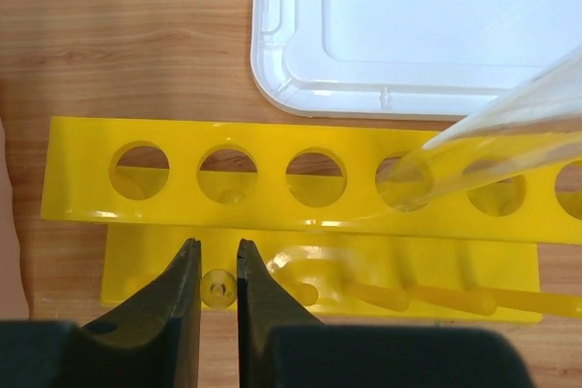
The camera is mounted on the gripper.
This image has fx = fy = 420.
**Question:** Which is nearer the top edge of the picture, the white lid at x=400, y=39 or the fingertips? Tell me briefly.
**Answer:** The white lid at x=400, y=39 is closer to the top edge than the fingertips.

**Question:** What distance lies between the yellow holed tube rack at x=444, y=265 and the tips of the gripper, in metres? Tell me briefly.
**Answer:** 0.133 m away.

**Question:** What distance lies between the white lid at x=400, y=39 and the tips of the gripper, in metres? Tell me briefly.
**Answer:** 0.185 m away.

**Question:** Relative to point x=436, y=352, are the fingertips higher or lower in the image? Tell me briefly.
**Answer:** In the image, the fingertips appear higher than point x=436, y=352.

